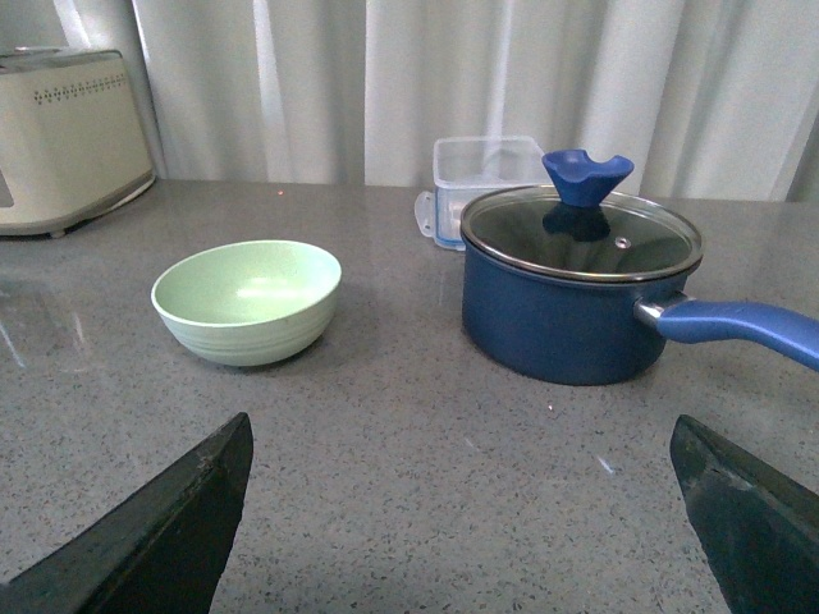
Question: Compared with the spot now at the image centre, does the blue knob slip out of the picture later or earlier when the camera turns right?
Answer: Later.

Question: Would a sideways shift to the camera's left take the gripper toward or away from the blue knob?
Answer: Away from.

